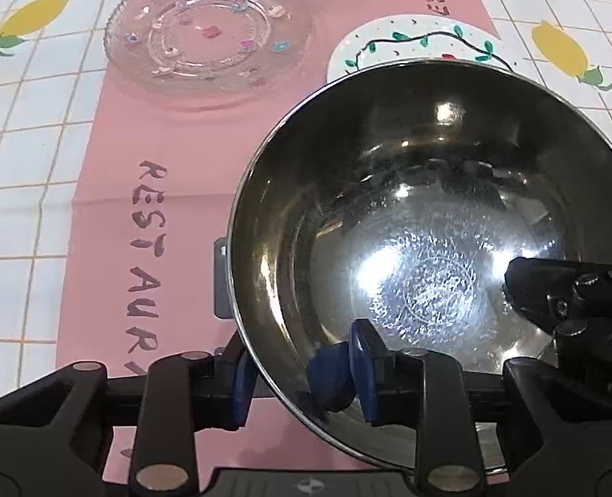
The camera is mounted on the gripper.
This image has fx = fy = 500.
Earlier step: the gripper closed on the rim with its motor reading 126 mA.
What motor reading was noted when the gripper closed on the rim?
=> 126 mA
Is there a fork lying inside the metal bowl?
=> No, there's no fork.
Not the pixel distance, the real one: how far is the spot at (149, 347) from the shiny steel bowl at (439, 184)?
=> Just about 16cm.
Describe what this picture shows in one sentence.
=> A gripper holds the rim of a shiny metal bowl or pan above a table with a pink paper runner, a clear decorated plate and a white painted plate.
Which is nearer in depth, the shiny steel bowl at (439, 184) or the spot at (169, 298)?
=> It looks like the shiny steel bowl at (439, 184) is nearer.
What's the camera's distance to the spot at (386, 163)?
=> I'd estimate 17cm.
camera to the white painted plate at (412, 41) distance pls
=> Around 33cm.
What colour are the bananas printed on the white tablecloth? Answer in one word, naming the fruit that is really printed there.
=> Lemons
